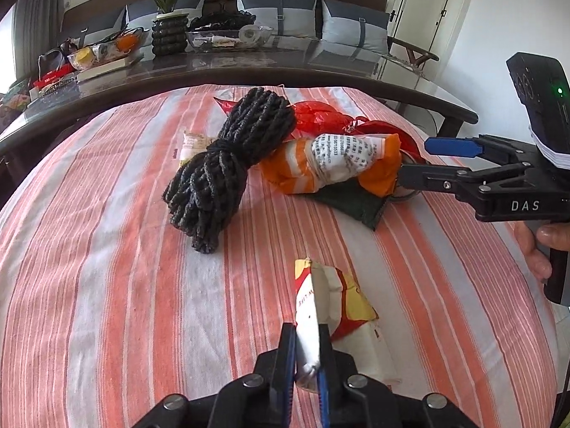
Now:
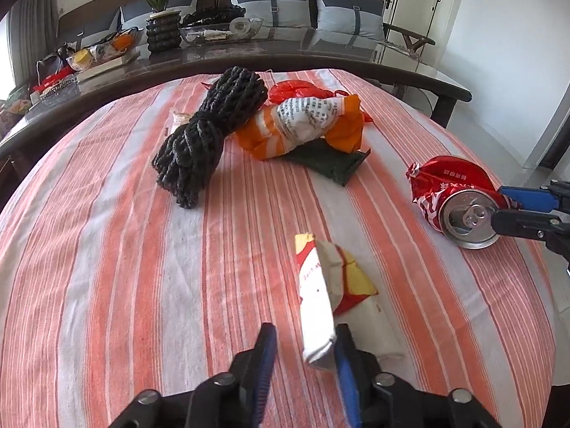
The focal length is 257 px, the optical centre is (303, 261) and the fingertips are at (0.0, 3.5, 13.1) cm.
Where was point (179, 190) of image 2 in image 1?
[198, 237]
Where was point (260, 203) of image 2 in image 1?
[286, 251]
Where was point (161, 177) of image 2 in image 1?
[177, 220]
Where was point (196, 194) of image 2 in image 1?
[216, 240]
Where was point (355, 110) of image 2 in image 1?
[394, 154]
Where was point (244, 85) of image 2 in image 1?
[272, 112]
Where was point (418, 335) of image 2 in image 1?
[442, 389]
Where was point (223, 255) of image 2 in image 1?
[251, 315]
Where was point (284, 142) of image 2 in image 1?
[315, 182]
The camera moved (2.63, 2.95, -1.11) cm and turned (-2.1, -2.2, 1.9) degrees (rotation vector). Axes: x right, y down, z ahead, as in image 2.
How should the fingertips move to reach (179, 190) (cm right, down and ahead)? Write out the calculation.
Match in image 1: (198, 237)
Lens distortion: too large to triangulate
Depth ~ 15.0 cm
Right of the camera ~ -8.1 cm
Down from the camera ~ -4.7 cm
Offset = (right, down, depth) - fingertips = (-8.1, -4.7, 15.0) - (0.0, 3.5, 13.1) = (-8.1, -8.2, 1.9) cm
Would the fingertips close on that exact spot? no
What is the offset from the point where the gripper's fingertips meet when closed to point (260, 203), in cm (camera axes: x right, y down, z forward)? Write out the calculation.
Match in image 1: (286, 251)
Lens distortion: small
Corrected for the turn = (286, 251) rotated by (2.1, 2.2, -1.9) degrees = (295, 242)
Disparity in y = 242 - 203 = 39 px
Pixels from centre = 242 - 261 = -19 px
Depth = (focal length * move down - pixels from centre * move ahead) / disparity = (257 * 2.95 - (-19) * (-1.11)) / 39 = (758.15 - 21.09) / 39 = 737.06 / 39 = 18.9 cm
Right of the camera = (x - centre x) * depth / focal length = (260 - 303) * 18.9 / 257 = -3.2 cm
Down from the camera = (y - centre y) * depth / focal length = (203 - 261) * 18.9 / 257 = -4.3 cm
Offset = (right, down, depth) - fingertips = (-3.2, -4.3, 18.9) - (0.0, 3.5, 13.1) = (-3.2, -7.8, 5.8) cm
Would the fingertips close on that exact spot? no
